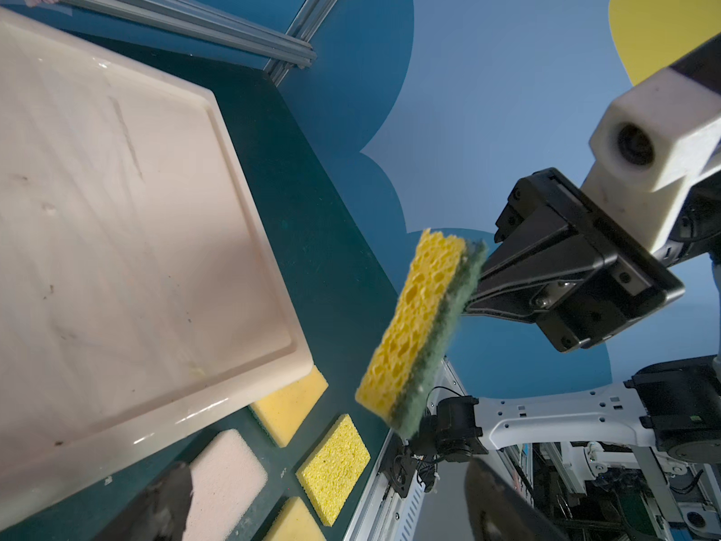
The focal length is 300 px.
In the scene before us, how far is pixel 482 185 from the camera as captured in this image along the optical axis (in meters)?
0.65

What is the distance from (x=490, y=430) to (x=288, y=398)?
0.32 meters

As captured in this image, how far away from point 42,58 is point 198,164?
7.0cm

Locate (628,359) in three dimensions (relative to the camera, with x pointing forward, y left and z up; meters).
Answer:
(0.666, -0.536, -0.170)

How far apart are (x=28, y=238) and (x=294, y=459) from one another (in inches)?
14.50

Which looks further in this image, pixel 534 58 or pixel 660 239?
pixel 534 58

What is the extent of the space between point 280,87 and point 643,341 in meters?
0.90

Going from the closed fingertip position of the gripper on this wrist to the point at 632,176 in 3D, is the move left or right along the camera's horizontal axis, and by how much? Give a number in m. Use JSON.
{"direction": "right", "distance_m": 0.126}

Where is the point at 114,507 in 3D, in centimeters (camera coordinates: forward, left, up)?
(22.6, 21.2, -19.0)

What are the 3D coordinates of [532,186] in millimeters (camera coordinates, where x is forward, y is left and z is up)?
(218, -112, 51)

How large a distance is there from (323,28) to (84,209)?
69.1cm

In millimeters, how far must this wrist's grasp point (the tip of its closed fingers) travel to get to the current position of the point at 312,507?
363

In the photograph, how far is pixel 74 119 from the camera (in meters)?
0.12

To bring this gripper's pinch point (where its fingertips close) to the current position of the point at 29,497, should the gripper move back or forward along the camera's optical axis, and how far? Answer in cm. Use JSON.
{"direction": "back", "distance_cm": 2.1}

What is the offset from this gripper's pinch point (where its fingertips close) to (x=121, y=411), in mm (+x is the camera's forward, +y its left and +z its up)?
(5, 75, 9)

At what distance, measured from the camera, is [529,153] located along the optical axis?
60.6 cm

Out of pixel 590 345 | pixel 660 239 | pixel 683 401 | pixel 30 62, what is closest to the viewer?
pixel 30 62

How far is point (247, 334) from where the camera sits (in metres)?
0.15

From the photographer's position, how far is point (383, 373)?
4.02 inches

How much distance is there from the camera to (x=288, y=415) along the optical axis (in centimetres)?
37.0

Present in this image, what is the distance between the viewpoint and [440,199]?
0.68 m

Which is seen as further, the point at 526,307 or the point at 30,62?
the point at 526,307

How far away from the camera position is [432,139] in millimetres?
651

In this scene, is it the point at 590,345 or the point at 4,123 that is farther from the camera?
the point at 590,345

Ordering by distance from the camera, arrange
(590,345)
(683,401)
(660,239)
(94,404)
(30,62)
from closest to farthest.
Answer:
(94,404)
(30,62)
(660,239)
(590,345)
(683,401)

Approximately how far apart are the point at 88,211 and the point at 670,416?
581 mm

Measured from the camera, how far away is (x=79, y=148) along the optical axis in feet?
0.39
